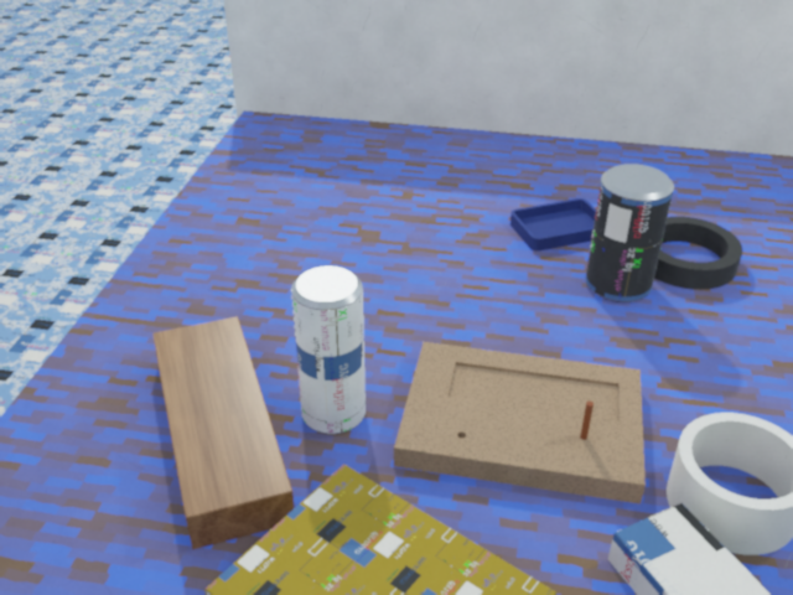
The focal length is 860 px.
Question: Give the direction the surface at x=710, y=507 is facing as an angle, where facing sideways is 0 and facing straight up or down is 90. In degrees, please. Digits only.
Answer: 0

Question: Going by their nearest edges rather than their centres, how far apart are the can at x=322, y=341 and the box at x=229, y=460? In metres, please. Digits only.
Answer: 0.030

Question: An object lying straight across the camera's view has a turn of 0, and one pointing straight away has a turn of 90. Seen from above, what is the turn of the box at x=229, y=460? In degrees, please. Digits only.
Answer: 71

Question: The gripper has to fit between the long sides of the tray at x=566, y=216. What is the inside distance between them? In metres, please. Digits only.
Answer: 0.058

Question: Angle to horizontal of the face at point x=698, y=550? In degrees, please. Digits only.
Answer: 0

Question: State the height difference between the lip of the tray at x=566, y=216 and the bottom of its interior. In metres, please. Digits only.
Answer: 0.012

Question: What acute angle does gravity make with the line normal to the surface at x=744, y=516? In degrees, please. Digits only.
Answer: 90

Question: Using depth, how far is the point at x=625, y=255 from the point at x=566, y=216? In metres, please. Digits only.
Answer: 0.173

